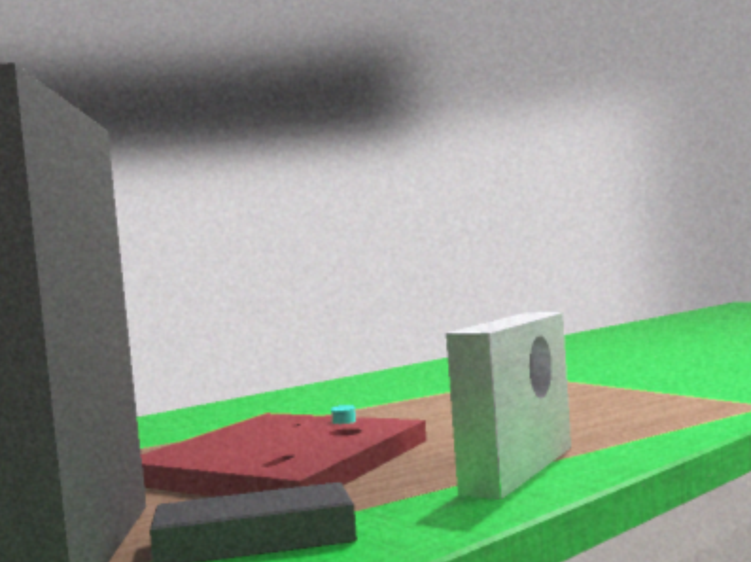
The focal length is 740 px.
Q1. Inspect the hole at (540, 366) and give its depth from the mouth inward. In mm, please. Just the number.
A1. 13

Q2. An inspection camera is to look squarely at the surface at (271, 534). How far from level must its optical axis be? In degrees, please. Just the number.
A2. 0

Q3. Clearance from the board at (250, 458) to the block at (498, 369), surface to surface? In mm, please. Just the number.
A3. 76

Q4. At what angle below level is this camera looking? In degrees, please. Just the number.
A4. 1

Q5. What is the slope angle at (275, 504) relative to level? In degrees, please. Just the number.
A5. 2

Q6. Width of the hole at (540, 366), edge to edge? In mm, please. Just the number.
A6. 40

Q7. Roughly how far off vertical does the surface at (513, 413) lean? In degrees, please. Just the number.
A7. 0

